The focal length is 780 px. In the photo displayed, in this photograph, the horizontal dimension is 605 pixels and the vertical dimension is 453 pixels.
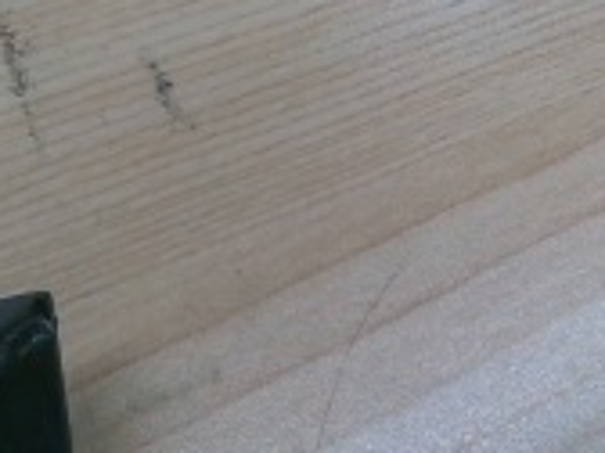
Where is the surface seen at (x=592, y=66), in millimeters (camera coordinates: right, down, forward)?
(47, -26, 126)

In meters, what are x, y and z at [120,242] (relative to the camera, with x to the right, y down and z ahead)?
(-0.026, 0.003, 0.115)

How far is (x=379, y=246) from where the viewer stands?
11.2cm

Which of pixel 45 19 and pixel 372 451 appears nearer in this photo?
pixel 372 451

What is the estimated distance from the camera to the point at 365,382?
101 mm

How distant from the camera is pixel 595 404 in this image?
98 millimetres

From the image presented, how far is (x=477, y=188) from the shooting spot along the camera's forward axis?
11.6 centimetres

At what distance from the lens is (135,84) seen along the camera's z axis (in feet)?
0.425

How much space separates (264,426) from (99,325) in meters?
0.027

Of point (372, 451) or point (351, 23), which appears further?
point (351, 23)

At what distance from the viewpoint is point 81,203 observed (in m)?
0.119

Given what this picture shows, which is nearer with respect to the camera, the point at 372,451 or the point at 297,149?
the point at 372,451

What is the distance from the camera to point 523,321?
0.104m

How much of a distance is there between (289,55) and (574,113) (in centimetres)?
4.7

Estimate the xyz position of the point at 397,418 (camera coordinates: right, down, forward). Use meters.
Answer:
(0.012, 0.025, 0.099)

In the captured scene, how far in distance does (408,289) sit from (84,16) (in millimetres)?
75

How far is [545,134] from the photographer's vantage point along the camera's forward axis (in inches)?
4.73

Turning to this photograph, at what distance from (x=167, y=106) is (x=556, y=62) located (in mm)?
63

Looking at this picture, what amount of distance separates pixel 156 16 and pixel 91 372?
0.064 m

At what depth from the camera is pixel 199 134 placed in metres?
0.124
